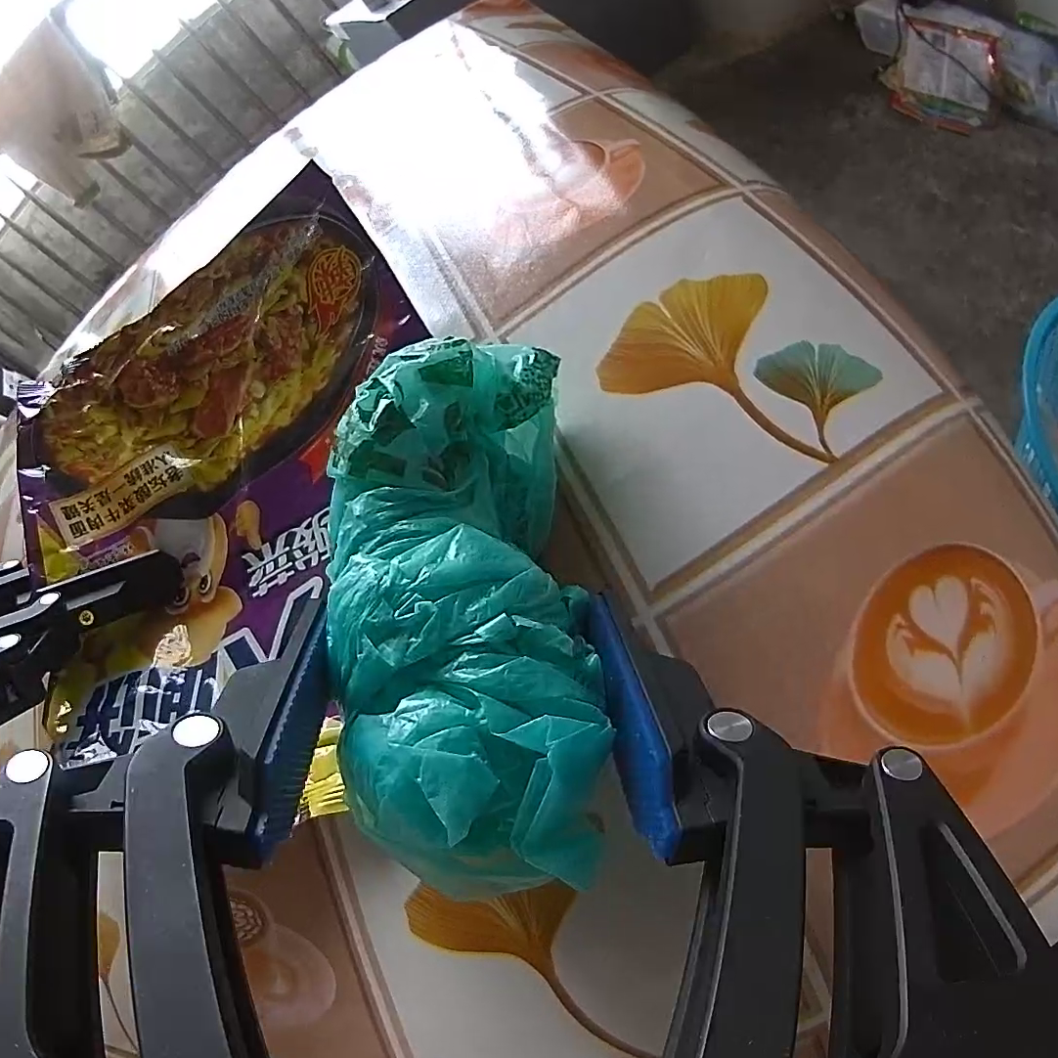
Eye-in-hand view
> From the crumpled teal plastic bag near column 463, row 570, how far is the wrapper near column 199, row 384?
Around 15.4cm.
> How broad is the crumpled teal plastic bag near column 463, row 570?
Around 4.7cm.
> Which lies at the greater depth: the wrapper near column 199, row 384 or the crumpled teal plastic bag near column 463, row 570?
The wrapper.
